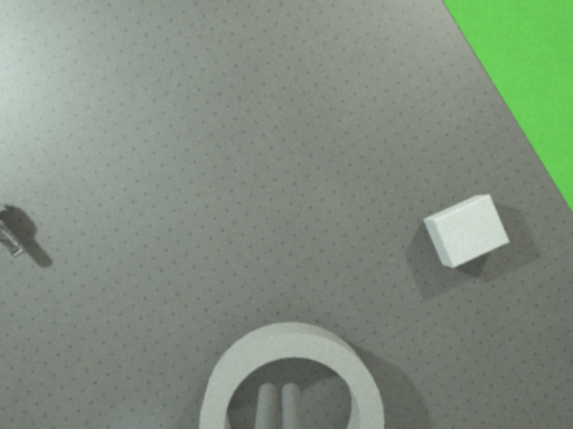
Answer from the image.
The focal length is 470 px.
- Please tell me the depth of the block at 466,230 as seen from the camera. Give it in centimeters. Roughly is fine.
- Around 27 cm.
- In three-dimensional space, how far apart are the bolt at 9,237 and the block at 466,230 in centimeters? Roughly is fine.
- ~26 cm
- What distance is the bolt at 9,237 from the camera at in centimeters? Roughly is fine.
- About 26 cm from the camera.
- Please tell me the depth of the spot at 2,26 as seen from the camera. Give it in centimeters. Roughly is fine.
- Somewhere near 27 cm.
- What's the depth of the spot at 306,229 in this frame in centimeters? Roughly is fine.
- I'd say 28 cm.
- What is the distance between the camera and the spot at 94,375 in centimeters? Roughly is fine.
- Looks like 28 cm.
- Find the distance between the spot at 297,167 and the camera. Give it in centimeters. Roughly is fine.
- I'd say 28 cm.
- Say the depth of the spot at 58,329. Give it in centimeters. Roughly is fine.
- The spot at 58,329 sits about 28 cm away.
